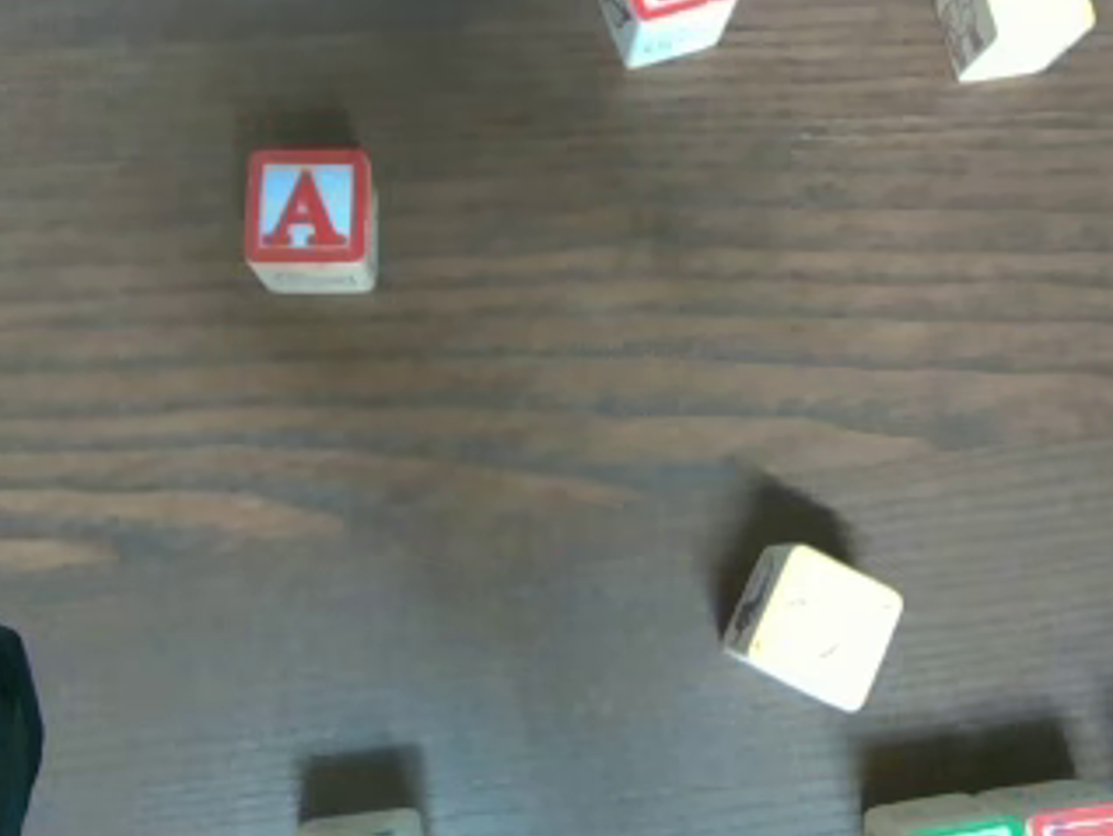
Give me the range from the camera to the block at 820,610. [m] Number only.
0.27
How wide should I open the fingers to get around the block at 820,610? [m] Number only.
0.04
